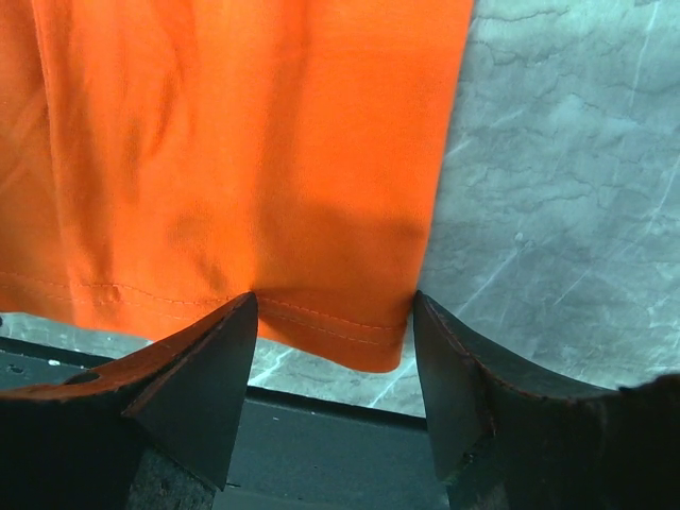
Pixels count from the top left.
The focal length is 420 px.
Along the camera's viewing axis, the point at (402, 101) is 11 cm out.
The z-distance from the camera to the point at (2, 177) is 14 cm.
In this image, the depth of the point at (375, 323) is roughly 14 cm.
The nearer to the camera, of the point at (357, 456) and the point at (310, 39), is the point at (310, 39).
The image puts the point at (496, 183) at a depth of 13 cm.
